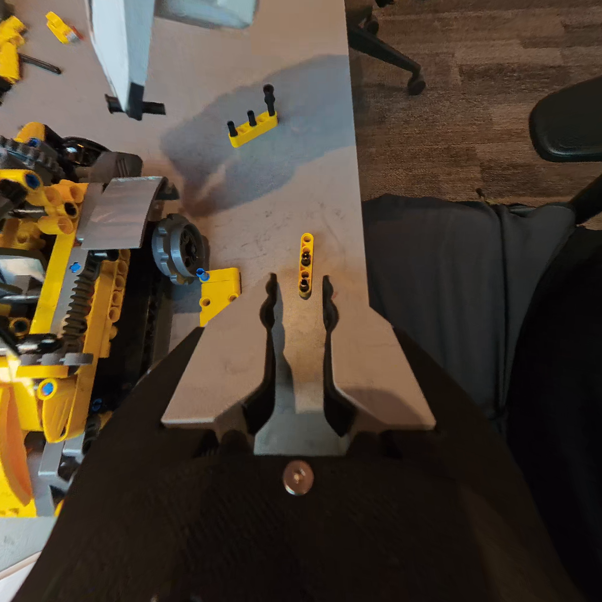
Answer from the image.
the point at [384, 113] depth:
1048 millimetres
front-most of the point at [2, 69], the point at [519, 65]:
the point at [2, 69]
the point at [526, 209] camera distance:
269 millimetres
3D dist the point at [458, 111] to the point at [286, 182]:
1287 millimetres
closer to camera (the point at [458, 111] vs the point at [286, 182]):
the point at [286, 182]
the point at [20, 234] distance from viewpoint:
116 millimetres
spatial distance the point at [20, 234] to the point at [384, 113]:
1286 millimetres
